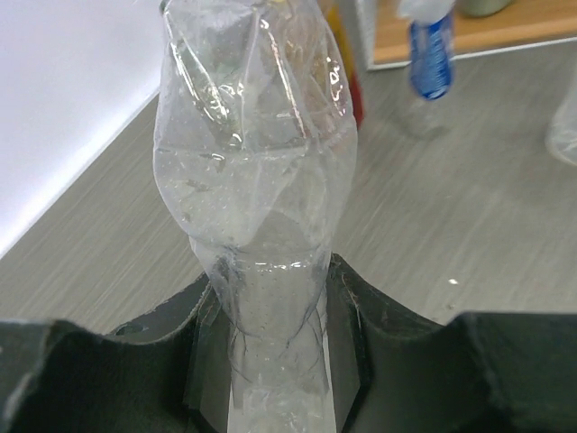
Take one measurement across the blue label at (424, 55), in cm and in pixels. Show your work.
Actual size ≈ 3.2 cm
Endpoints: (410, 55), (452, 55)
Size in pixels = 452 - 410 = 42 px
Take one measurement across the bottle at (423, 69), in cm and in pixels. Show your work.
Actual size ≈ 3.8 cm
Endpoints: (407, 69), (453, 69)
Size in pixels = 453 - 407 = 46 px
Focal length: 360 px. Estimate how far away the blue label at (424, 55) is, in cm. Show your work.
Distance = focal length × actual size / size in pixels = 360 × 3.2 / 42 = 27.4 cm
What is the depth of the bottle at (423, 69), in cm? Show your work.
Distance = focal length × actual size / size in pixels = 360 × 3.8 / 46 = 29.7 cm
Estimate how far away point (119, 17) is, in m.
0.514
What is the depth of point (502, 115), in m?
0.349
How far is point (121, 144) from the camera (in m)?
0.534
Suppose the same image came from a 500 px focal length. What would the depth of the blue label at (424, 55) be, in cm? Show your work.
Distance = focal length × actual size / size in pixels = 500 × 3.2 / 42 = 38.1 cm
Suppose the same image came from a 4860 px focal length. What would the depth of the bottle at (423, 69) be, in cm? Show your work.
Distance = focal length × actual size / size in pixels = 4860 × 3.8 / 46 = 401.5 cm
